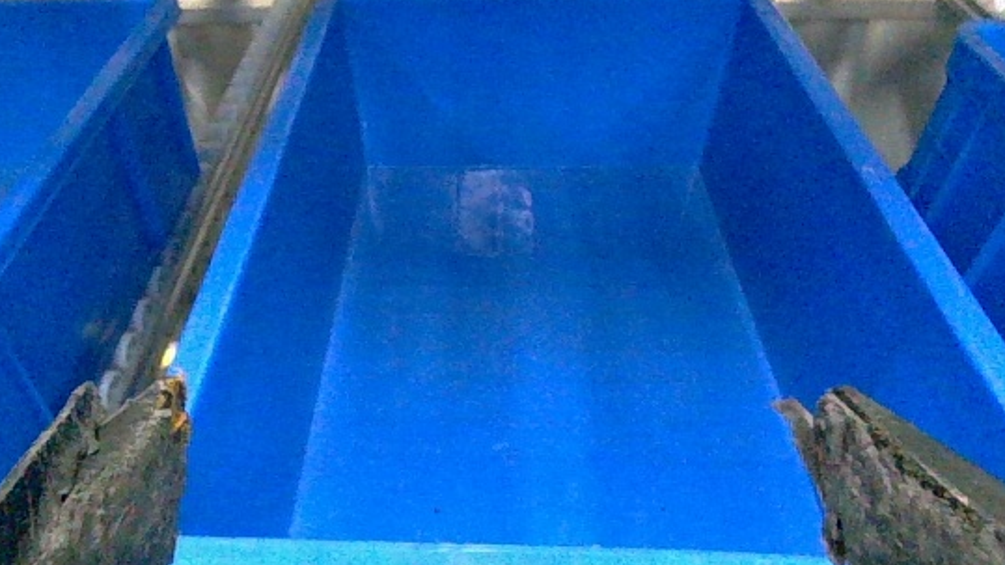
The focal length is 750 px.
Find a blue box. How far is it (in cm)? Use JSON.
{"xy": [547, 234], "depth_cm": 65.8}
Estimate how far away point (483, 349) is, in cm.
55.7
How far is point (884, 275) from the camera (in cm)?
37.8
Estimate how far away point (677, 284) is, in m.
0.604
